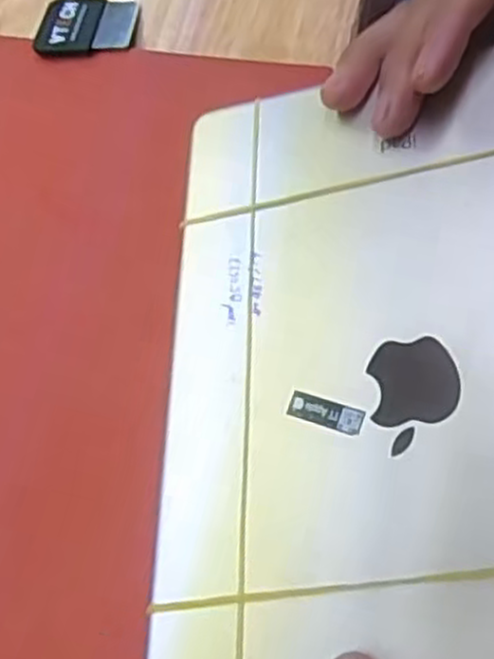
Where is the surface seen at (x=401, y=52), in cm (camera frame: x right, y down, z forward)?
(5.3, -9.5, 24.6)

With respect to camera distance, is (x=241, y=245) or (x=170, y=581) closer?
(x=170, y=581)

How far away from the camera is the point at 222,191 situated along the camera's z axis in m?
0.275

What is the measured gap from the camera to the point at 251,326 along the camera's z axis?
251mm

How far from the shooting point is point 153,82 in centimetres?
31.3

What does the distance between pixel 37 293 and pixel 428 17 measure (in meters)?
0.167

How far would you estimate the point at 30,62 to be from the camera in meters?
0.324

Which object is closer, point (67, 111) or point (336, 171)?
point (336, 171)

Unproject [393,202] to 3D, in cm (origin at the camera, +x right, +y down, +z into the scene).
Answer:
(4.8, -4.2, 24.3)

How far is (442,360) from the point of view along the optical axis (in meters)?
0.220

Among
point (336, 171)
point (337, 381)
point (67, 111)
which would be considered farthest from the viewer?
point (67, 111)

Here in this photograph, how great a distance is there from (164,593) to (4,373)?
0.311ft

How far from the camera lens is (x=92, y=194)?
0.973 ft

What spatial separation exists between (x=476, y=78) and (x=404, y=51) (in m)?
0.027

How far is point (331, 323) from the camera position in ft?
0.786

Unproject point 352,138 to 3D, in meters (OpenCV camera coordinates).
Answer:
(0.037, -0.067, 0.259)

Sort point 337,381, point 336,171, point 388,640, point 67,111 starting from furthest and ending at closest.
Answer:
1. point 67,111
2. point 336,171
3. point 337,381
4. point 388,640

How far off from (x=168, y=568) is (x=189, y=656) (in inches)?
0.99

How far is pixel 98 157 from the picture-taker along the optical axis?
30.3 cm

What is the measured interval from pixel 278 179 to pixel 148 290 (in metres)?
0.061

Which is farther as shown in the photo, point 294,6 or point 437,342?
point 294,6

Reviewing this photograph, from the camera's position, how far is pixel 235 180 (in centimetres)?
27.5

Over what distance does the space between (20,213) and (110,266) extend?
47mm
